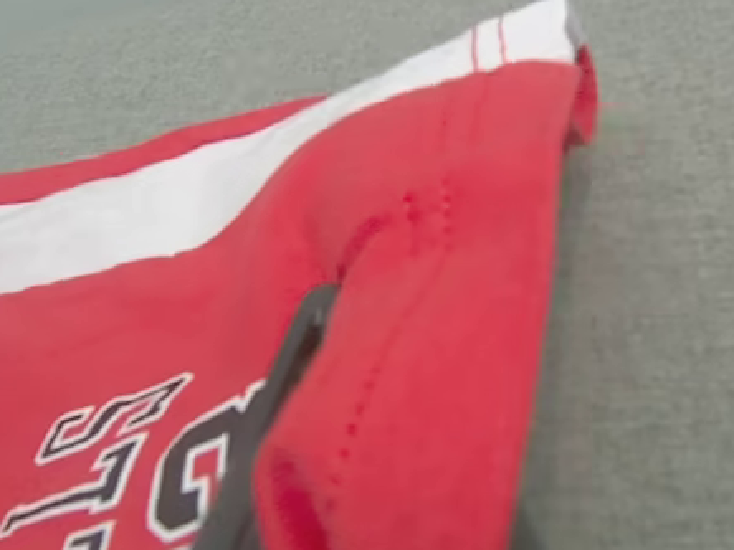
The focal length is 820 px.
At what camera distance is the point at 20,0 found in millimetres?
622

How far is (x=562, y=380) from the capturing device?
0.134 meters

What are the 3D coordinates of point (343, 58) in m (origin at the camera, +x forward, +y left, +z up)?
(0.222, 0.008, 0.060)

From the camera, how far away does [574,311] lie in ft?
0.473

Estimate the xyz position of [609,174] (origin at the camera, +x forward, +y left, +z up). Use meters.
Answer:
(0.163, -0.048, 0.021)

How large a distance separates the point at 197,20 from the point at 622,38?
0.141m

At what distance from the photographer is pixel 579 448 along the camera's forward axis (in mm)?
128

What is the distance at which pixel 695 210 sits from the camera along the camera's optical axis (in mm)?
151

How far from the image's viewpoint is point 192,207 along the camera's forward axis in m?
0.176

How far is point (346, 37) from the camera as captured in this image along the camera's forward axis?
0.754 feet

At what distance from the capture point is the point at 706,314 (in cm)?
13.7

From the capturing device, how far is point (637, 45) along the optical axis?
189 mm

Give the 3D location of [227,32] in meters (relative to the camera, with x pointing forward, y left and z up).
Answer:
(0.253, 0.045, 0.077)
